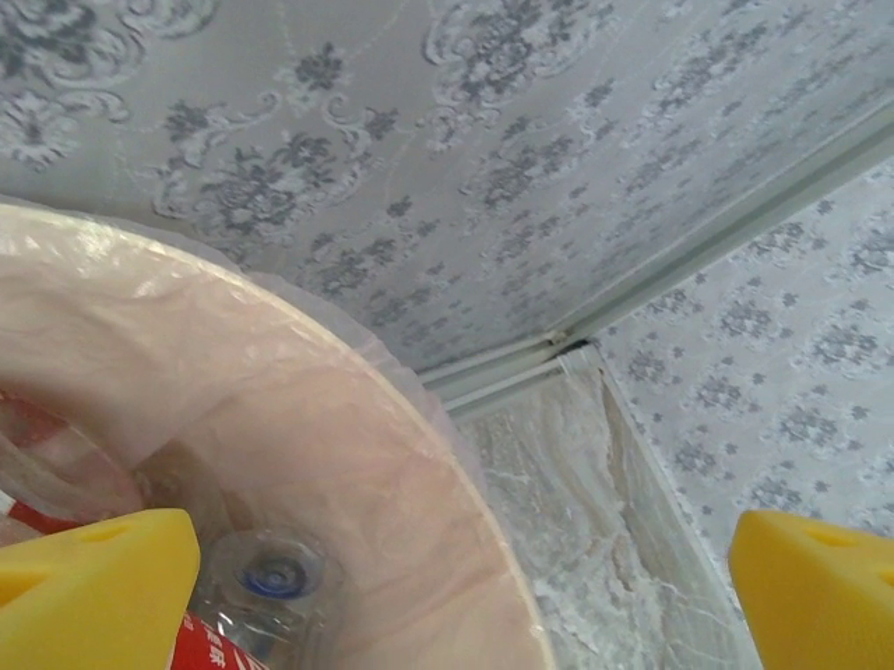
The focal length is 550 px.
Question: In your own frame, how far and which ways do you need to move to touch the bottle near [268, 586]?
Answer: Measured from the fingertips in the gripper frame, the bottle near [268, 586] lies 7.3 cm left, 10.6 cm down and 7.8 cm forward.

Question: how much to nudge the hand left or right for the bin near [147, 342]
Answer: Measured left/right from the fingertips, the bin near [147, 342] sits 9.2 cm left.

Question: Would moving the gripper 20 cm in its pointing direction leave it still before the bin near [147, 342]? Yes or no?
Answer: No.

